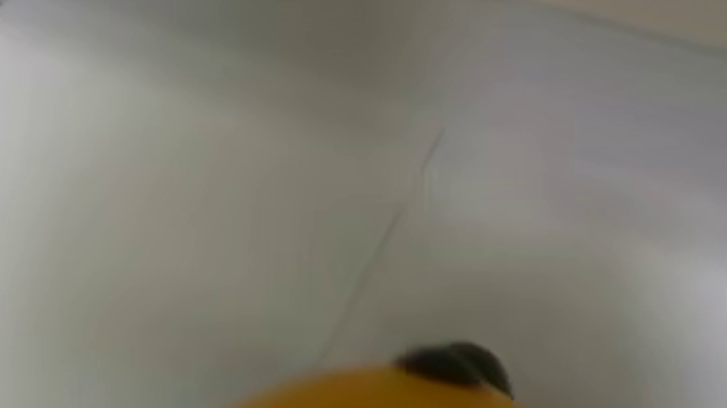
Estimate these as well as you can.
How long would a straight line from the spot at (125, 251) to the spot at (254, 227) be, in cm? 3.7
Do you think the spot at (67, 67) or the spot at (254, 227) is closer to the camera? spot at (254, 227)
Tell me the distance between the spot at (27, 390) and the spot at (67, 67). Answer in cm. 10.8
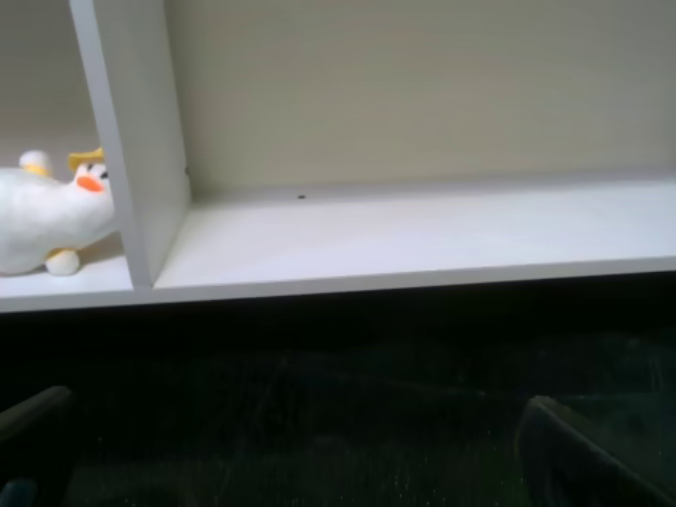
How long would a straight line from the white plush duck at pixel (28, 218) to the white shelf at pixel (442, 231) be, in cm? 31.0
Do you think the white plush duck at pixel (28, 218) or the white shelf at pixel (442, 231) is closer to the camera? white plush duck
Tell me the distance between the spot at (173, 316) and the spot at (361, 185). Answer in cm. 23.0
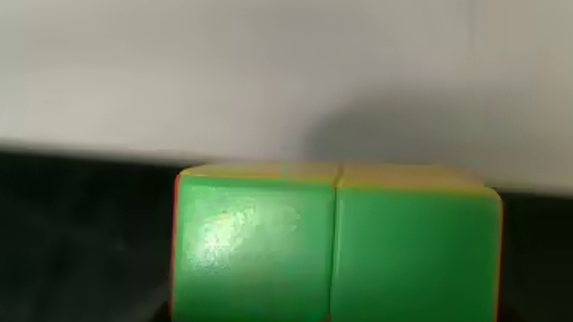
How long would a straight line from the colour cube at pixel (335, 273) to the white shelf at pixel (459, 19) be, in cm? 14.6
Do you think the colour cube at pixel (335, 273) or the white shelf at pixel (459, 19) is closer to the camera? colour cube
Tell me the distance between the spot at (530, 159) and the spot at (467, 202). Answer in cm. 12.1
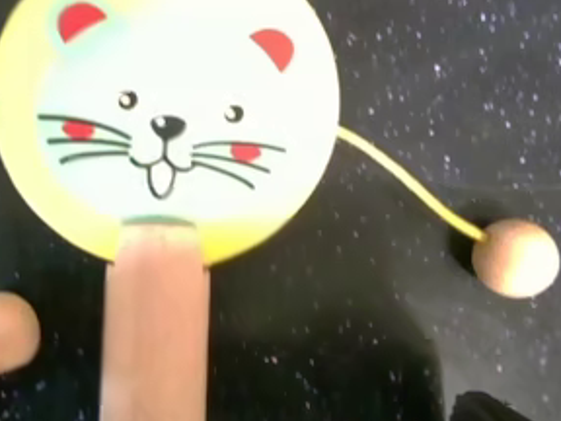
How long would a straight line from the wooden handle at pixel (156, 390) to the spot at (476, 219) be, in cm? 5.8
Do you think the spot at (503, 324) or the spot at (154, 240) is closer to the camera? spot at (154, 240)
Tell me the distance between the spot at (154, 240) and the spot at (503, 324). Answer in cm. 6.0
